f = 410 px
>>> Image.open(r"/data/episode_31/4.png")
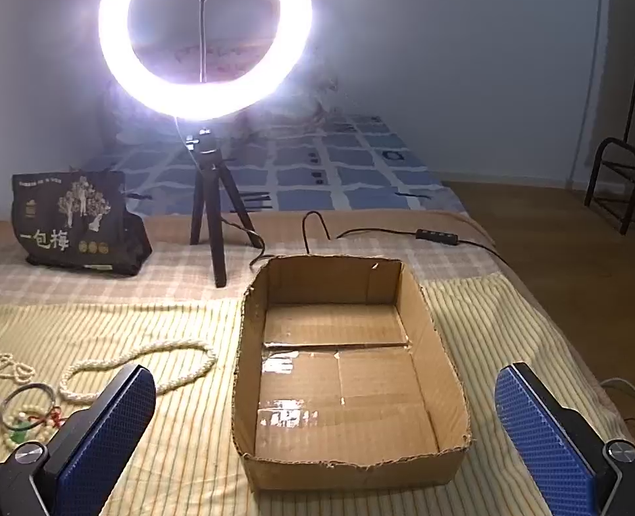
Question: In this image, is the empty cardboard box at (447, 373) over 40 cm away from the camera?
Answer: No.

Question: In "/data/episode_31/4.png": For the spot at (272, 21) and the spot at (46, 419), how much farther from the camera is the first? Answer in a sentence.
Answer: The spot at (272, 21) is more remote from the camera than the spot at (46, 419) by 11.6 cm.

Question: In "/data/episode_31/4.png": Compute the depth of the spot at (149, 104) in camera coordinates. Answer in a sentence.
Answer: The estimated depth of the spot at (149, 104) from the camera is 44.7 cm.

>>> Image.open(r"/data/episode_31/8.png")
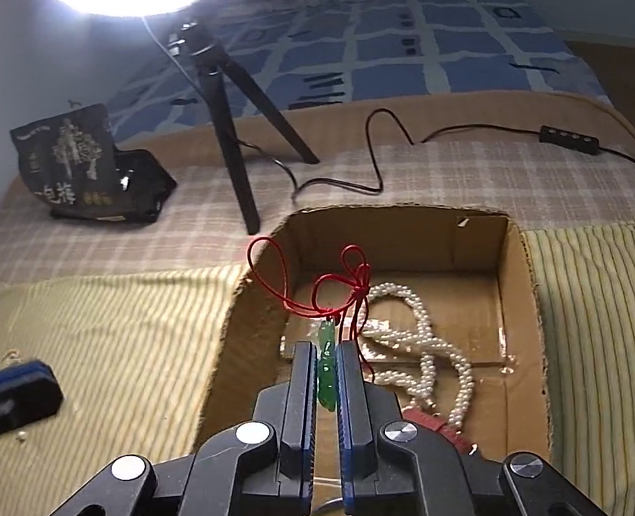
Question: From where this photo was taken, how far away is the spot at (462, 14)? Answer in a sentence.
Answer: Seen from the camera, the spot at (462, 14) lies at a depth of 71.5 cm.

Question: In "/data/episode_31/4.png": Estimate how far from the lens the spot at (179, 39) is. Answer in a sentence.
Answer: Along the camera's viewing axis, the spot at (179, 39) is 41.4 cm out.

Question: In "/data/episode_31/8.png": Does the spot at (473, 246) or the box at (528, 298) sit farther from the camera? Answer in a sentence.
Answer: Between the spot at (473, 246) and the box at (528, 298), the one lying at greater depth is the spot at (473, 246).

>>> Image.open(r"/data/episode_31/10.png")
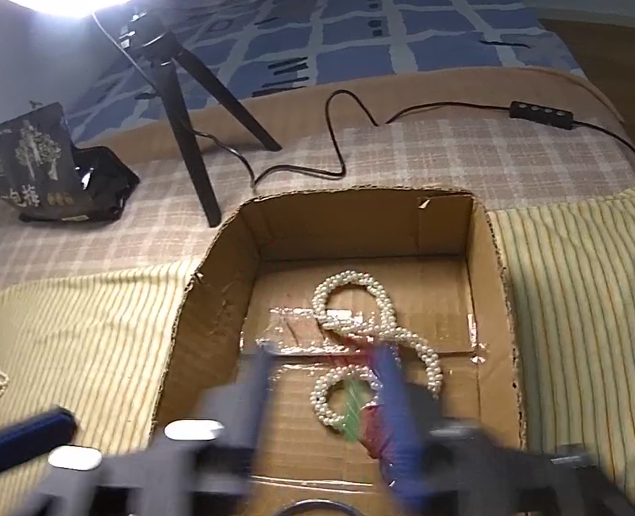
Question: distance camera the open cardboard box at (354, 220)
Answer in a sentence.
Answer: Along the camera's viewing axis, the open cardboard box at (354, 220) is 26.6 cm out.

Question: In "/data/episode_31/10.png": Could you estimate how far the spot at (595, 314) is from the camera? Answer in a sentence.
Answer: From the lens, the spot at (595, 314) is about 21.7 cm away.

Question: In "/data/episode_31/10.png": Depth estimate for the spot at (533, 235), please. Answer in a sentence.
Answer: Along the camera's viewing axis, the spot at (533, 235) is 26.8 cm out.

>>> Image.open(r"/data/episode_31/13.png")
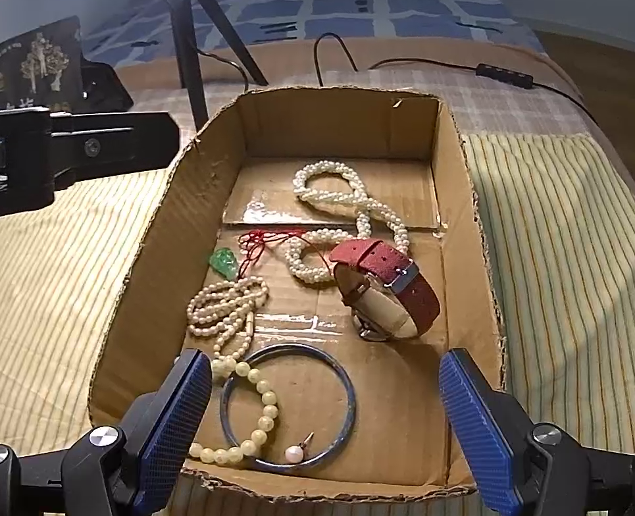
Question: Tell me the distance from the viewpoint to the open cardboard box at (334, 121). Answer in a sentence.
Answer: The picture puts the open cardboard box at (334, 121) at a depth of 29.9 cm.

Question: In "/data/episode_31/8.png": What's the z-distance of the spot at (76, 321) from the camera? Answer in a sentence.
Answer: The spot at (76, 321) appears at a camera distance of 35.2 cm.

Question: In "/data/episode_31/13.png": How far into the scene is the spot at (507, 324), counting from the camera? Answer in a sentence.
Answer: The camera sees the spot at (507, 324) at a depth of 21.9 cm.

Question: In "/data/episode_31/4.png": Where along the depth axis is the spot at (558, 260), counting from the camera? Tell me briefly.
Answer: The spot at (558, 260) sits 126.0 cm from the camera.

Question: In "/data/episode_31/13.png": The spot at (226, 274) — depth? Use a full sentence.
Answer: The distance from the camera to the spot at (226, 274) comes out to 25.4 cm.

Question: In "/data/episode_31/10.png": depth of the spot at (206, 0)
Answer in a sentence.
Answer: The distance between the lens and the spot at (206, 0) is 87.8 cm.

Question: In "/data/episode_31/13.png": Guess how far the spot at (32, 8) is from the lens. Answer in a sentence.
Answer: The spot at (32, 8) appears at a camera distance of 60.1 cm.

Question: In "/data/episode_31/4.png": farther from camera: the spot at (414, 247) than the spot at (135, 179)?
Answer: No.

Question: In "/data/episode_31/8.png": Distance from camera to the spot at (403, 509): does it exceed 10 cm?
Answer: No.

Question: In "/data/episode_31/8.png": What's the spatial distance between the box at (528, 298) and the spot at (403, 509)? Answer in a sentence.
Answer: The estimated distance from the spot at (403, 509) to the box at (528, 298) is 17.6 cm.

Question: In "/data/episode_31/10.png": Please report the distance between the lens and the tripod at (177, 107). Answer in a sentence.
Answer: Measured from the camera, the tripod at (177, 107) is 31.7 cm away.

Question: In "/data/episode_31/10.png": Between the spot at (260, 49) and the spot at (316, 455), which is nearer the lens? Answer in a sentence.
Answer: Comparing the spot at (316, 455) and the spot at (260, 49), the smaller distance from the camera belongs to the spot at (316, 455).

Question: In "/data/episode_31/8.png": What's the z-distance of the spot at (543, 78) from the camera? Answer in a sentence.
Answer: Relative to the camera, the spot at (543, 78) sits at a depth of 47.9 cm.

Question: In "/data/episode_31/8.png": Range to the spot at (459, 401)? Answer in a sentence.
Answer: The distance between the lens and the spot at (459, 401) is 22.3 cm.

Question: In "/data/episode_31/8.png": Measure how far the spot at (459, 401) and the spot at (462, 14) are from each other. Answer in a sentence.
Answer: The actual distance between the spot at (459, 401) and the spot at (462, 14) is close to 81.2 cm.

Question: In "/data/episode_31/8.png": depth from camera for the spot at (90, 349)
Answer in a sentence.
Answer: The camera is separated from the spot at (90, 349) by 32.7 cm.

